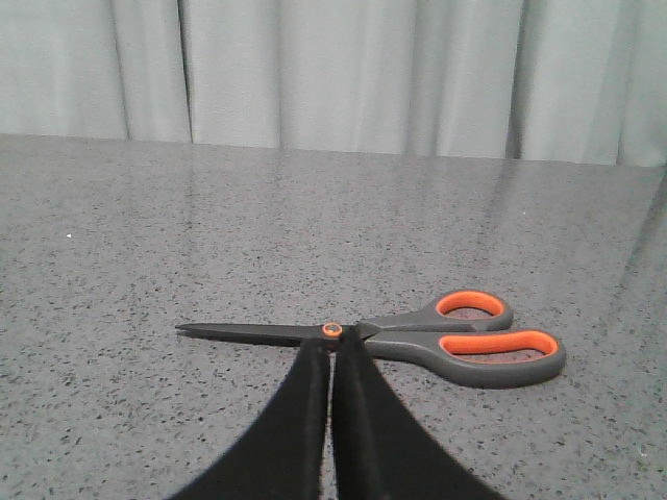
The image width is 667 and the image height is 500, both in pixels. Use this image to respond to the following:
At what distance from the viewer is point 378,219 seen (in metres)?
0.444

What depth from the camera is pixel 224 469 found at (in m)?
0.067

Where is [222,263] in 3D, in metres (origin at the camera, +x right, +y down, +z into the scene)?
(-0.076, 0.023, 0.351)

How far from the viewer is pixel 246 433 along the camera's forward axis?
0.076 meters

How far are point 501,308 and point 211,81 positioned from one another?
0.413 meters

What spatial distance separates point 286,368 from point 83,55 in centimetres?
43.8

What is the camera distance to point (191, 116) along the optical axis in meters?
0.597

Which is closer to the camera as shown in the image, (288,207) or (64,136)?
(288,207)

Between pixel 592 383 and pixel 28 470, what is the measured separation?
0.254m

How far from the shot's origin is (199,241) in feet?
1.244

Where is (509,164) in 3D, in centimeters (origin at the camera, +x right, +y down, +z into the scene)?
(21.7, -8.1, 64.0)

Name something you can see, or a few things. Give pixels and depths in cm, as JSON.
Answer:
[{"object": "scissors", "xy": [417, 334], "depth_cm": 27.2}]

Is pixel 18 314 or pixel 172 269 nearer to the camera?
pixel 18 314

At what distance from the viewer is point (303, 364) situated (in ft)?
0.321

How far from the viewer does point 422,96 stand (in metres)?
0.630

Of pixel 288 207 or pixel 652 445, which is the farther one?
pixel 288 207

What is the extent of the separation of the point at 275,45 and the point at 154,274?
1.132 ft

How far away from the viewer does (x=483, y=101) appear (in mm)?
624
